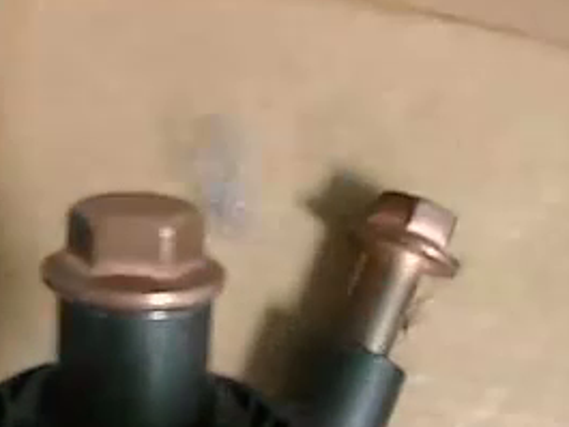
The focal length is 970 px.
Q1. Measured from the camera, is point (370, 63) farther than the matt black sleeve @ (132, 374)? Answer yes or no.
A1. Yes.

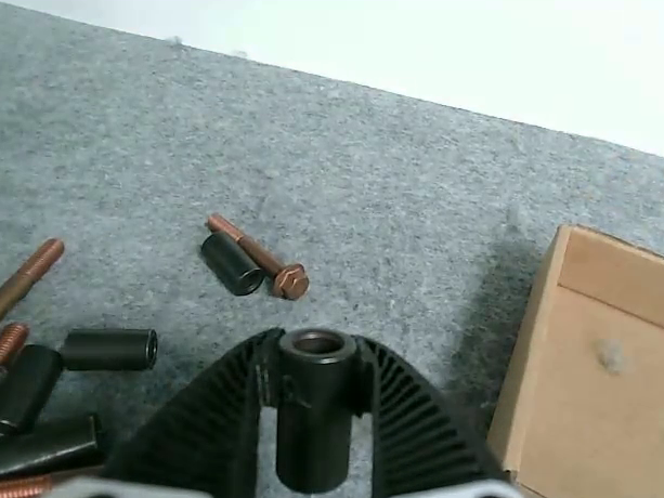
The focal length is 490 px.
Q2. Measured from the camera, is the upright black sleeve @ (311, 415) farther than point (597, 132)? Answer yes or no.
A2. No.

